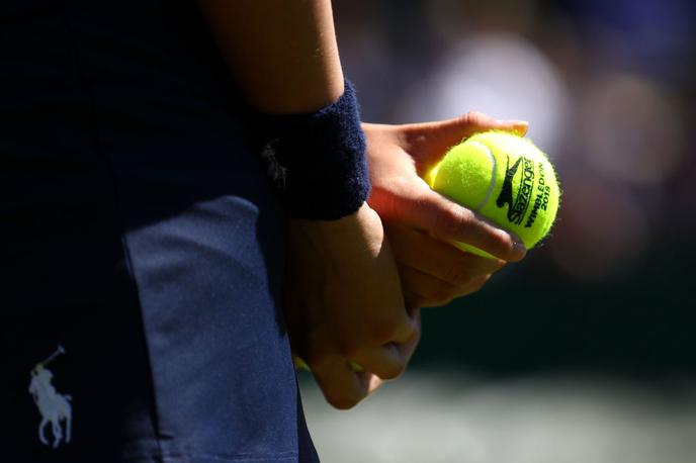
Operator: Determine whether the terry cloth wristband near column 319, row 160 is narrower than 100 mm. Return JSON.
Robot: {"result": true}
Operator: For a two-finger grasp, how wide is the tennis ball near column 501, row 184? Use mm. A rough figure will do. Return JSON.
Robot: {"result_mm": 69}
